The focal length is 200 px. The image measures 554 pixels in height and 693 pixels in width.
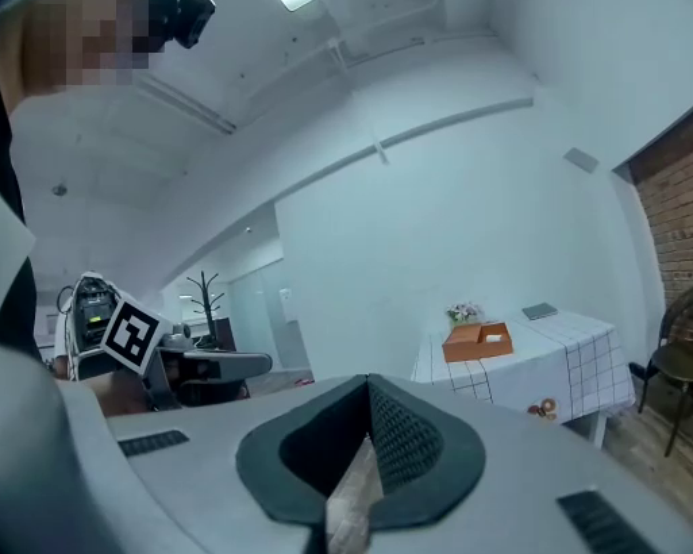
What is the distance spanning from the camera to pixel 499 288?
3.349ft

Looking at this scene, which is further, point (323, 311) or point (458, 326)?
point (323, 311)

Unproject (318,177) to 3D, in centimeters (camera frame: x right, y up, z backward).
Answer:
(-24.1, 80.3, -156.1)

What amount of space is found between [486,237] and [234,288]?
5117 millimetres

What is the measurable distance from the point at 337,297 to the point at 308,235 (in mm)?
541

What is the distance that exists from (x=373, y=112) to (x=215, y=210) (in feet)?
6.284

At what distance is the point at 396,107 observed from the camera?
123.4 centimetres

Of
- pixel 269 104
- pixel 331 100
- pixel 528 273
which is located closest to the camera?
pixel 528 273

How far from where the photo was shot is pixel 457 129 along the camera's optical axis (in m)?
1.111

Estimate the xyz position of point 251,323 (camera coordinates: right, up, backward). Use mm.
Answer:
(-2172, -1058, -4461)

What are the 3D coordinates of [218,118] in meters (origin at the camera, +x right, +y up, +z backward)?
(-1.455, 1.722, -1.737)

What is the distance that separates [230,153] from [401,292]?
2.419 metres

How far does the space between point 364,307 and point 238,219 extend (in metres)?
1.505

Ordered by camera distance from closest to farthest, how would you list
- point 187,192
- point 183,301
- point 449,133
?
point 449,133 < point 187,192 < point 183,301

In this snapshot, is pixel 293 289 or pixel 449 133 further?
pixel 293 289

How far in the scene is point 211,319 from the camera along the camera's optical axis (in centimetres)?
184.4

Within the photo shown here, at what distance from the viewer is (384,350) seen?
1.322m

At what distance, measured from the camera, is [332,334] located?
4.896 feet

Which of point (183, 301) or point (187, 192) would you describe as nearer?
point (187, 192)

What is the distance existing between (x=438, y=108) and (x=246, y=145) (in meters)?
1.916

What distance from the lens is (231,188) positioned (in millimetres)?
1964

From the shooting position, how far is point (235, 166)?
1955 mm

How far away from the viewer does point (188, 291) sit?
4.044 meters
